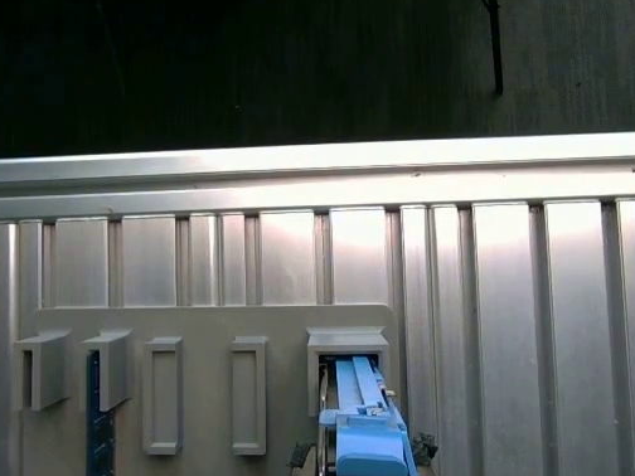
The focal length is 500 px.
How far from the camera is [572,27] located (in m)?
1.09

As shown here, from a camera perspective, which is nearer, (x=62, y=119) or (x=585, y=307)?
(x=585, y=307)

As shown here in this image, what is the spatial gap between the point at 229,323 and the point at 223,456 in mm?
71

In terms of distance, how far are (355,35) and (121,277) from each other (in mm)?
963

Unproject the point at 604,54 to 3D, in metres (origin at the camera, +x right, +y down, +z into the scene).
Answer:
(0.627, -0.402, 1.090)

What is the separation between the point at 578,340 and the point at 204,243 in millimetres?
214

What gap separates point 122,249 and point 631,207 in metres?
0.28

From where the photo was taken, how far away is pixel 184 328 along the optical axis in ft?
0.87

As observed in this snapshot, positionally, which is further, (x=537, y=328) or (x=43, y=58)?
(x=43, y=58)

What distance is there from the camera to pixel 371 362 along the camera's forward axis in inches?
9.48

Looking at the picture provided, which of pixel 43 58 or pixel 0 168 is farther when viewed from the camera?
pixel 43 58

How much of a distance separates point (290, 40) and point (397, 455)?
1.11 metres

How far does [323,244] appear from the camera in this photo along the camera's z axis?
0.28 m

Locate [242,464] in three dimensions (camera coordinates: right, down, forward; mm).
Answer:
(-40, 121, 266)

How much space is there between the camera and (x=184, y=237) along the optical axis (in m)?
0.28

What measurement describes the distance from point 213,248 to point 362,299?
8.7 centimetres

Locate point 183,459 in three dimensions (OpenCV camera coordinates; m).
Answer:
(-0.072, 0.118, 0.266)

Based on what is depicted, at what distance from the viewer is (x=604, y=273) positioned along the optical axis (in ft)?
0.91

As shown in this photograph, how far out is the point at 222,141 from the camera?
109.5 cm

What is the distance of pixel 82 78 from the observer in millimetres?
1106

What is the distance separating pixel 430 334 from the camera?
10.93 inches
